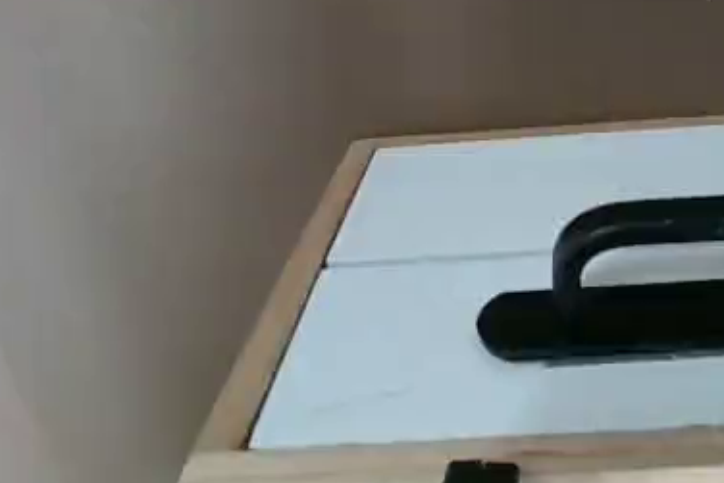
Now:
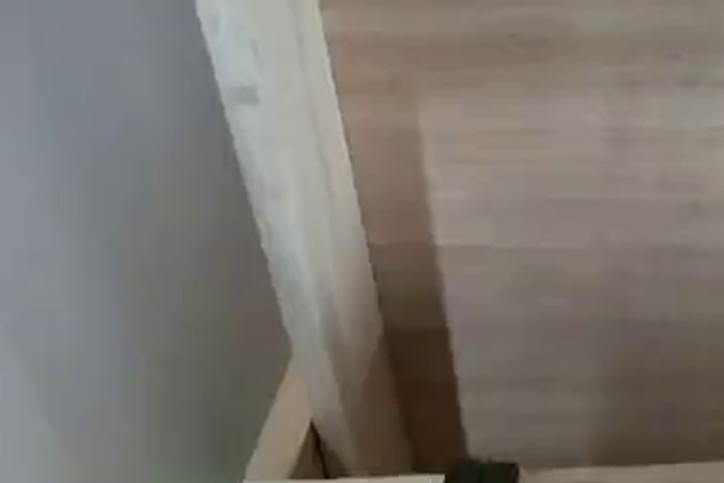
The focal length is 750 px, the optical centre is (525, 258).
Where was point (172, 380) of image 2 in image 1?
[157, 374]
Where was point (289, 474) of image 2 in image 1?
[240, 445]
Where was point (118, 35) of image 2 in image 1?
[94, 28]
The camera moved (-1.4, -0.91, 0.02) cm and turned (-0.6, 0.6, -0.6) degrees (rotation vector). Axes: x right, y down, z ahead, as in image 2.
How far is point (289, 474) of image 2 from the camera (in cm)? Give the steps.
Same point in image 1: (240, 445)
Lens distortion: small
With the camera's turn undone = (240, 445) rotated by (0.6, -0.6, 0.6) degrees = (230, 434)
Shift in x = 230 - 289 = -59 px
Pixels from centre = 230 - 525 = -295 px
Depth = (focal length × move right - pixels from centre × move ahead) / shift = (750 × (-1.4) - (-295) × 0.02) / (-59) = (-1050 - (-5.9)) / (-59) = -1044.1 / (-59) = 17.7 cm
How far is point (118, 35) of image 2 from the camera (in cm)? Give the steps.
Same point in image 1: (94, 28)
Lens distortion: small
With the camera's turn undone = (94, 28) rotated by (0.6, -0.6, 0.6) degrees = (85, 13)
Shift in x = 85 - 118 = -33 px
Pixels from centre = 85 - 525 = -440 px
Depth = (focal length × move right - pixels from centre × move ahead) / shift = (750 × (-1.4) - (-440) × 0.02) / (-33) = (-1050 - (-8.8)) / (-33) = -1041.2 / (-33) = 31.6 cm
